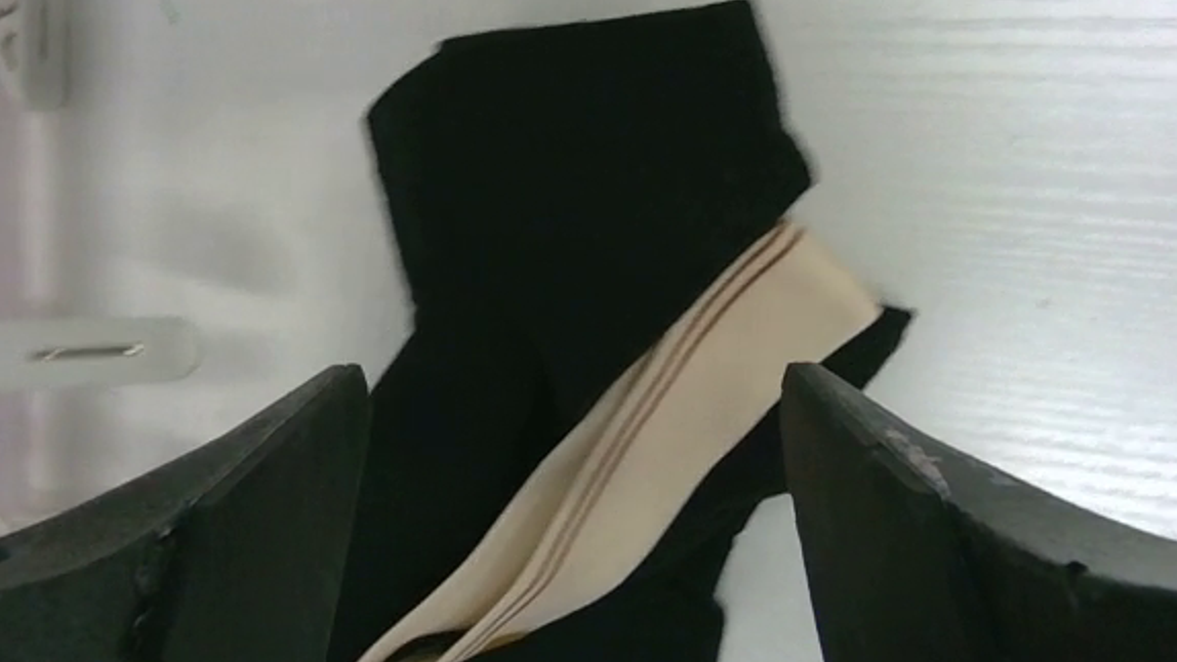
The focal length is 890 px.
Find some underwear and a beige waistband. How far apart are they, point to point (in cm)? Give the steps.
Underwear: at (573, 185), depth ≈ 21.7 cm
Beige waistband: at (706, 382), depth ≈ 21.3 cm
Gap across the image ≈ 5.7 cm
Depth gap = 21.7 − 21.3 = 0.4 cm
Total distance = √(gap across the image² + depth gap²) = √(5.7² + 0.4²) = 5.7 cm
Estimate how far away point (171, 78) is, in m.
0.268
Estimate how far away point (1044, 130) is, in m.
0.199
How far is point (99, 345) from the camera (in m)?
0.196
